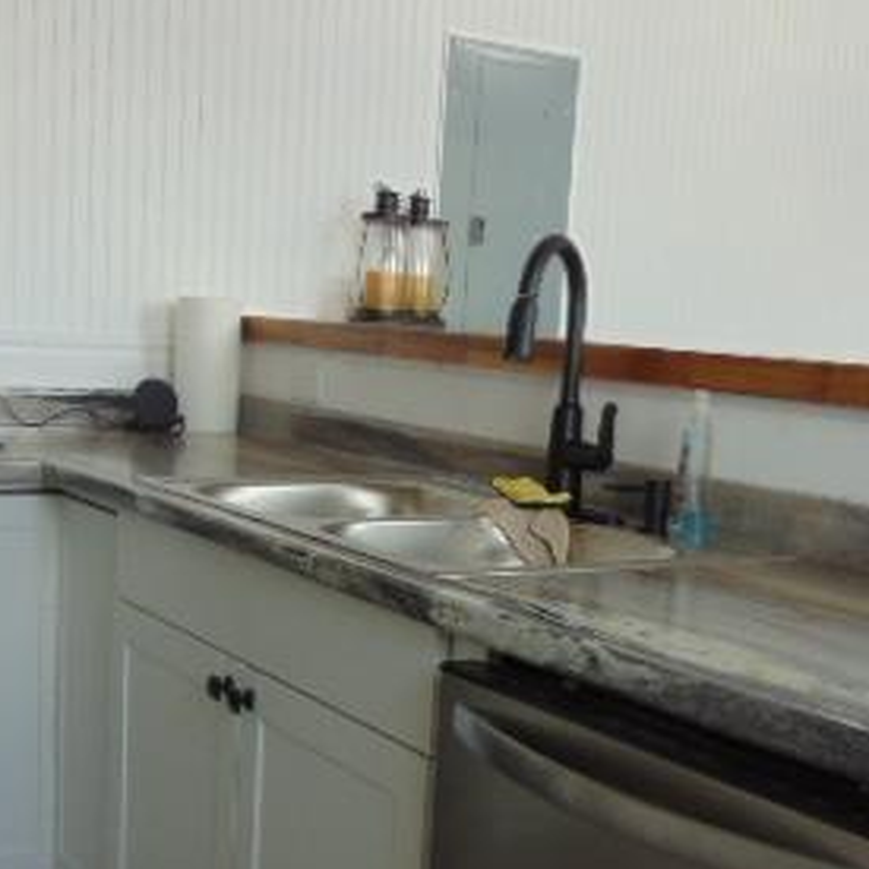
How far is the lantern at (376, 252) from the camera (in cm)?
290.1
